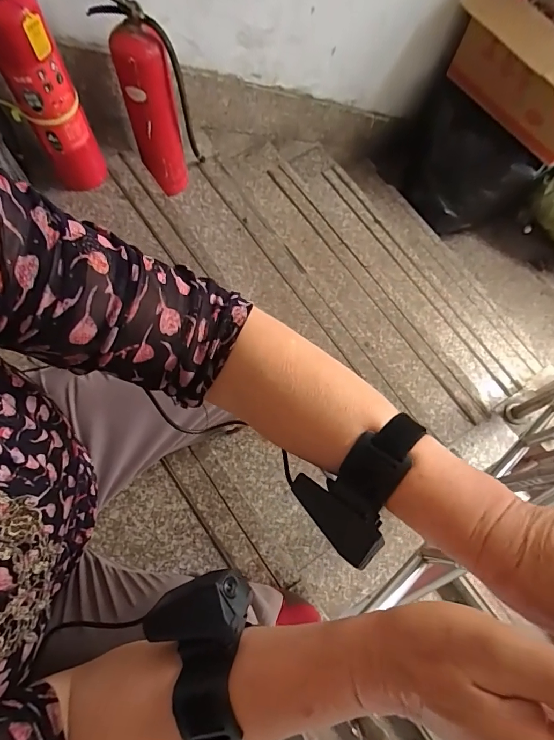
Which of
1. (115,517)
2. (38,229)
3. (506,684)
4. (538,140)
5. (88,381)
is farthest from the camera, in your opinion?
(538,140)

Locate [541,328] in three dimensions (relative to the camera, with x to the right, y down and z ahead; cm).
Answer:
(127.7, -17.0, 207.0)

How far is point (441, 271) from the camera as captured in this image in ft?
6.449

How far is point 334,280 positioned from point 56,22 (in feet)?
3.139

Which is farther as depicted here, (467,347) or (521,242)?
(521,242)

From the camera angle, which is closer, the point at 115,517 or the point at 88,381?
the point at 88,381

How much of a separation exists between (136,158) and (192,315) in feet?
3.781

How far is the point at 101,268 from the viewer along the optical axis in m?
0.232

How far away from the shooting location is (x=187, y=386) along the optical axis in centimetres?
28.3

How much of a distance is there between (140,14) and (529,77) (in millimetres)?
1422

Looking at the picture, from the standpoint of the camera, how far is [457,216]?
80.38 inches

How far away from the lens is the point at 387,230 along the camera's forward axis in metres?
1.779

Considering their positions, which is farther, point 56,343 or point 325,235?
point 325,235

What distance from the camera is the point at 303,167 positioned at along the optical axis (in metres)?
1.878

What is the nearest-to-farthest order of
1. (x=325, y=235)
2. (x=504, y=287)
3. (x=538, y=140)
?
(x=325, y=235) → (x=538, y=140) → (x=504, y=287)

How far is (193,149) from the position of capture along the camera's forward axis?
1334mm

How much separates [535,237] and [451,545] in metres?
2.387

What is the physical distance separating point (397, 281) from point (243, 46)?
89.2cm

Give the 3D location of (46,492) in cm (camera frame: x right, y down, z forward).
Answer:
(-16.2, 8.8, 27.6)

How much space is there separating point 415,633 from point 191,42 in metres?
1.480

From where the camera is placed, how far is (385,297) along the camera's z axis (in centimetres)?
149.1

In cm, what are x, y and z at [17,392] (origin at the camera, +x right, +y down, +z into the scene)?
(-16.5, 1.7, 25.9)

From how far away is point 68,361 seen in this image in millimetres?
244
